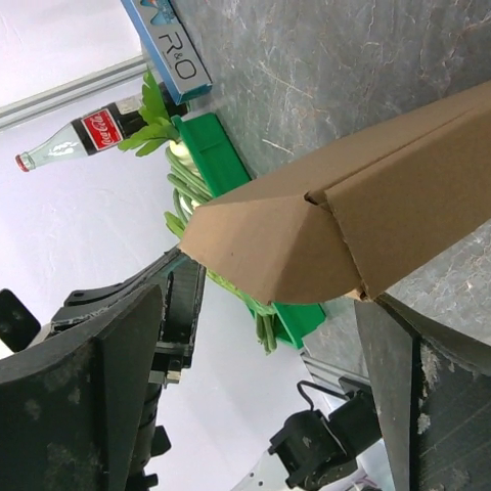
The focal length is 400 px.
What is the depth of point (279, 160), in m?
0.450
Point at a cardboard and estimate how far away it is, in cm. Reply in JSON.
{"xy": [348, 219], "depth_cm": 10.6}
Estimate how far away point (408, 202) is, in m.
0.112
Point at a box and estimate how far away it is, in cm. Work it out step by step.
Location: (161, 31)
Endpoints: (150, 54), (187, 34)
Apparent span = sqrt((187 - 150)**2 + (54 - 34)**2) = 42 px
Physical span ~ 5.4 cm
Depth = focal length * physical span / apparent span = 400 * 5.4 / 42 = 51.4 cm
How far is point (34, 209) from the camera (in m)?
0.788
